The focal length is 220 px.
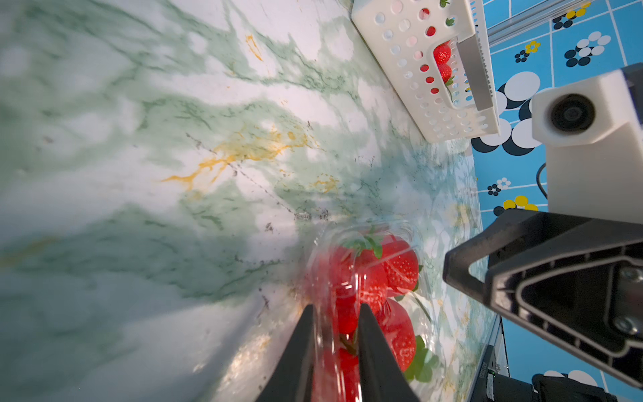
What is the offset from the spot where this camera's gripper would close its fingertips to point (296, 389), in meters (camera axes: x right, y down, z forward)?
(-0.009, -0.002, -0.037)

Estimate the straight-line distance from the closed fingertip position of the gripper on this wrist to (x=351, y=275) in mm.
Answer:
20

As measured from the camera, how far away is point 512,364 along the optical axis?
0.610 metres

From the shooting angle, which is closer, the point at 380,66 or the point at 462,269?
the point at 462,269

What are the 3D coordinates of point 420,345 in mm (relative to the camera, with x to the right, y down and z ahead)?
(55, 91, 140)

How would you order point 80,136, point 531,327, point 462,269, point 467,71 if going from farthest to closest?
point 467,71 → point 462,269 → point 531,327 → point 80,136

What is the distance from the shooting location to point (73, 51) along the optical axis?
0.067 metres

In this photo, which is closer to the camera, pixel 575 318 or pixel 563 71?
pixel 575 318

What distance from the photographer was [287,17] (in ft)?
0.451

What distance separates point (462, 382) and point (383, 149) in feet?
1.079

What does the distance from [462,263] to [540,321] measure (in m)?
0.036

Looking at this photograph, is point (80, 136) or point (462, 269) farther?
point (462, 269)

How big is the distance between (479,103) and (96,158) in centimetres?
27.5

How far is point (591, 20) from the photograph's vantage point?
566 mm

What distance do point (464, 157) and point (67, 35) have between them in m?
0.595

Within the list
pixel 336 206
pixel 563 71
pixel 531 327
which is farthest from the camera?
pixel 563 71

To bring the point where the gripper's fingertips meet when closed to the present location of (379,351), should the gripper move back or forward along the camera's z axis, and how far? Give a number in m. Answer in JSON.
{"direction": "back", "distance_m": 0.026}

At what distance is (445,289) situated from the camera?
0.301 meters

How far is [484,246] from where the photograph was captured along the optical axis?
126 millimetres

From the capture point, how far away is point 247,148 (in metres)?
0.107

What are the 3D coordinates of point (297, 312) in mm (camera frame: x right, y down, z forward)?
(-18, 60, 117)

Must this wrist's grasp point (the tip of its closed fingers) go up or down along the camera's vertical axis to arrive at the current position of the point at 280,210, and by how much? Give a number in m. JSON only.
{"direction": "up", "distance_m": 0.040}

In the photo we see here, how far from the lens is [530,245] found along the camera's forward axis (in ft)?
0.454

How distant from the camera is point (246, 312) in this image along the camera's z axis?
0.318 ft

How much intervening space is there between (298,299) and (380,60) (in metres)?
0.211

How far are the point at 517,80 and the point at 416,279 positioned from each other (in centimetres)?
76.7

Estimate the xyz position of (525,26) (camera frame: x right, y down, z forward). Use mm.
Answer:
(540, -426, 627)
